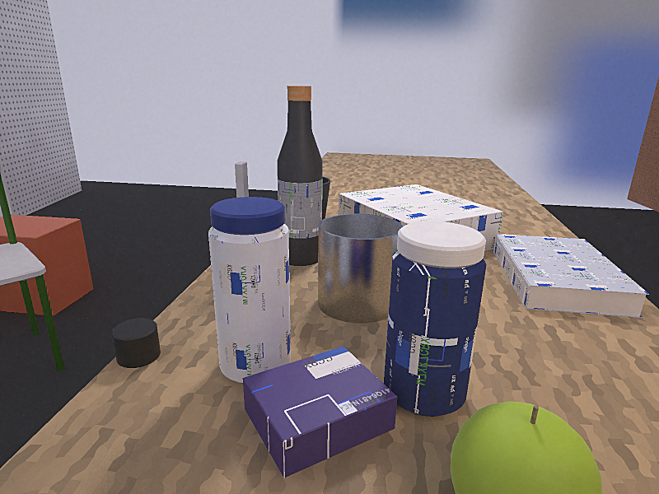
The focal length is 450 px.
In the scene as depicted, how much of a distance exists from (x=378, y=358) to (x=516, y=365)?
0.124 metres

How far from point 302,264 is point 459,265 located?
1.110ft

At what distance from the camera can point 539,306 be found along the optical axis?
502mm

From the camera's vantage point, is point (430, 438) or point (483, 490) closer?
point (483, 490)

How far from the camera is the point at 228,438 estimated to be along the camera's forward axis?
1.035 feet

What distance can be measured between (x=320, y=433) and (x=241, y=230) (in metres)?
0.147

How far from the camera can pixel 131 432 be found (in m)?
0.319

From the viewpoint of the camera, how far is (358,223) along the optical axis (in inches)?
20.50

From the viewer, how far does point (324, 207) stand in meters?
0.678

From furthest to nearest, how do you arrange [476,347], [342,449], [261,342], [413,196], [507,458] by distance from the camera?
1. [413,196]
2. [476,347]
3. [261,342]
4. [342,449]
5. [507,458]

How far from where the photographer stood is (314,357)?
35.7cm

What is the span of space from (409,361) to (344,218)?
0.229m

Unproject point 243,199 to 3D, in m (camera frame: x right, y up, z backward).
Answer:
(-0.069, 0.038, -0.358)

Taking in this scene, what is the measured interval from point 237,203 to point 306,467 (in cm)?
19.4

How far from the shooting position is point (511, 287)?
1.820 ft

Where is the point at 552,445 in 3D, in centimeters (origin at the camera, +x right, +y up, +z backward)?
(11.2, -9.9, -22.4)

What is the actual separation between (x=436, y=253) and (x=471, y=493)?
137 mm

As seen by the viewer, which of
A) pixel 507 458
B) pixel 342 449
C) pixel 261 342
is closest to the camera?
pixel 507 458

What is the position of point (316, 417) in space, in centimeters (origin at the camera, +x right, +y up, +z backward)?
(-0.8, -11.3, -29.3)

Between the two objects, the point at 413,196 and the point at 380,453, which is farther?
the point at 413,196

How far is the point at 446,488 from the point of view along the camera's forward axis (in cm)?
27.9

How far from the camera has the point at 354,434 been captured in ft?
1.001
